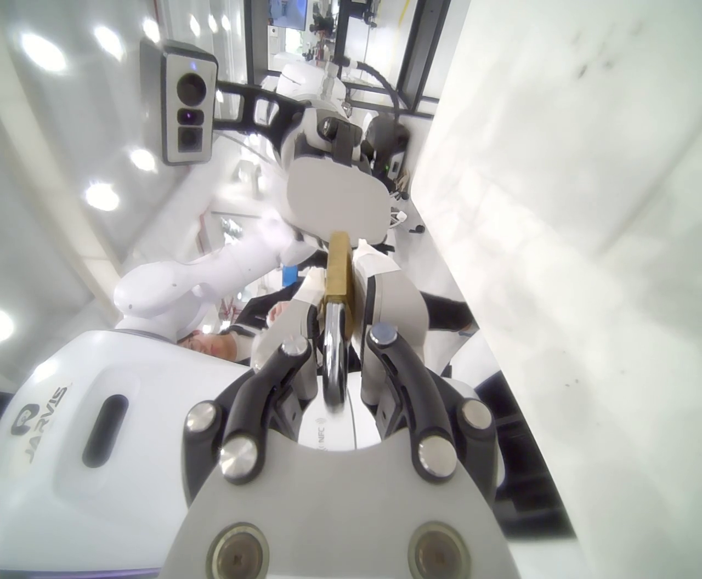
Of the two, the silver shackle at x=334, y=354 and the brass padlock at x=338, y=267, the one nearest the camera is the silver shackle.
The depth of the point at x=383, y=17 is 2.735 metres.
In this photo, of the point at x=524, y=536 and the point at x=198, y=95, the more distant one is the point at x=524, y=536.
